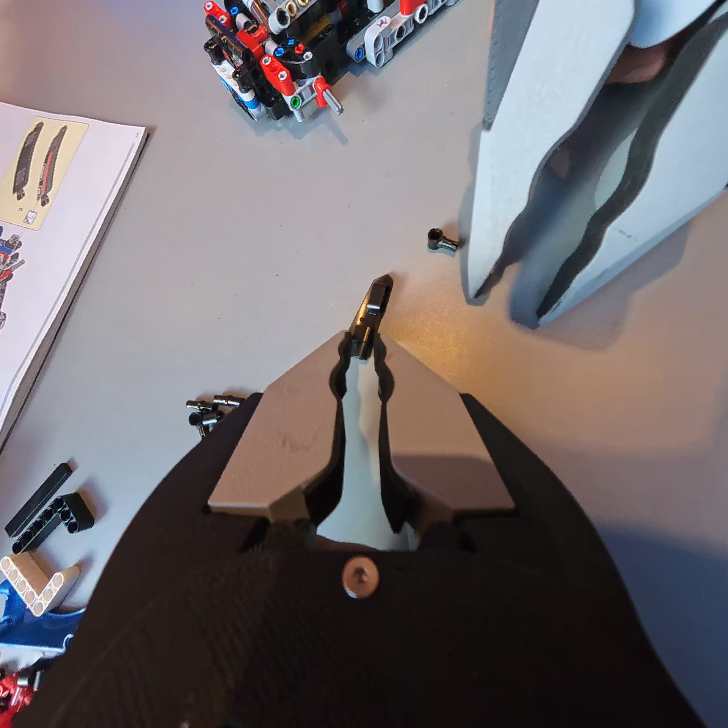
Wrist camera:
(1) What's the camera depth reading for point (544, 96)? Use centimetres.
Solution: The camera is 9.4cm from point (544, 96).
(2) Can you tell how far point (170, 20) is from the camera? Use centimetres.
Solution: 22.5cm from the camera.
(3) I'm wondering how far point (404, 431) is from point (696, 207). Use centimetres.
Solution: Roughly 11.4cm in a straight line.
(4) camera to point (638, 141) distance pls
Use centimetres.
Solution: Looks like 9.9cm.
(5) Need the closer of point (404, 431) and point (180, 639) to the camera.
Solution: Looks like point (180, 639).
